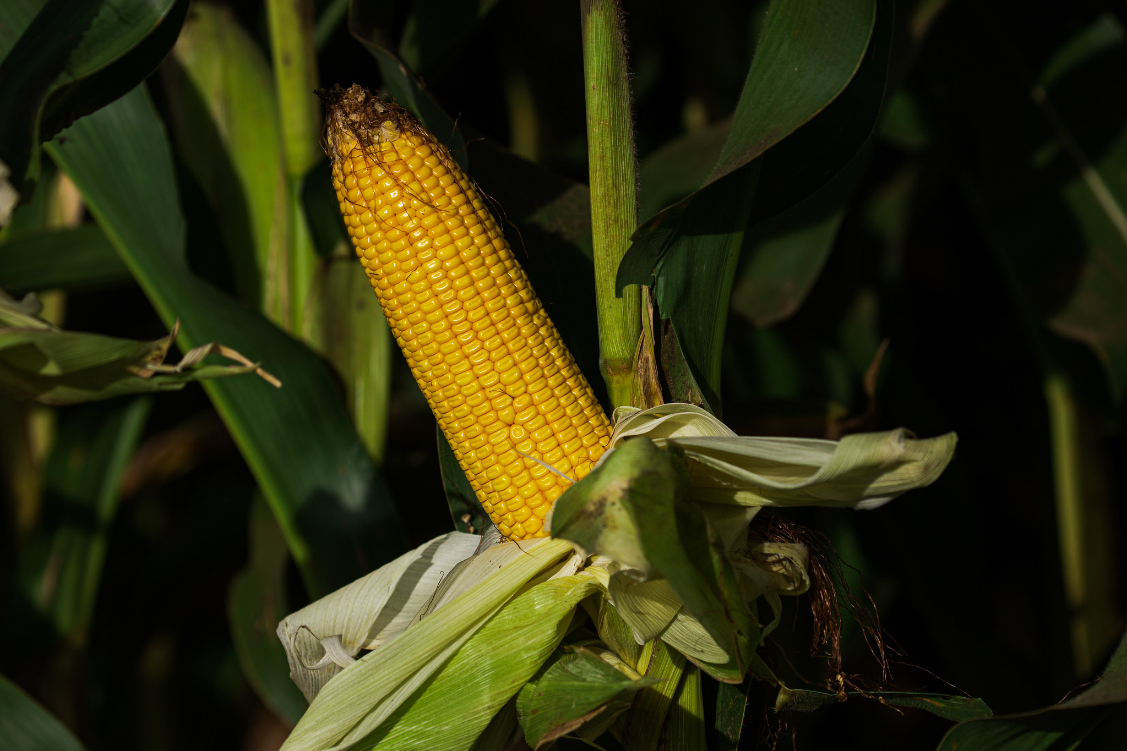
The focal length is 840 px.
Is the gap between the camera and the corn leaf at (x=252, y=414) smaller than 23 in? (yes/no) Yes.
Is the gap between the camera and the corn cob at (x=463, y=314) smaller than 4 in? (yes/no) No.
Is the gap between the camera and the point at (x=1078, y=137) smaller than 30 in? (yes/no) Yes.
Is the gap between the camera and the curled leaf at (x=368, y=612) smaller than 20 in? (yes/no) Yes.
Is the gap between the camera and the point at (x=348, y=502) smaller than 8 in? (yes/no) No.
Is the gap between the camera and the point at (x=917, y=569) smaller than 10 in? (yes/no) No.
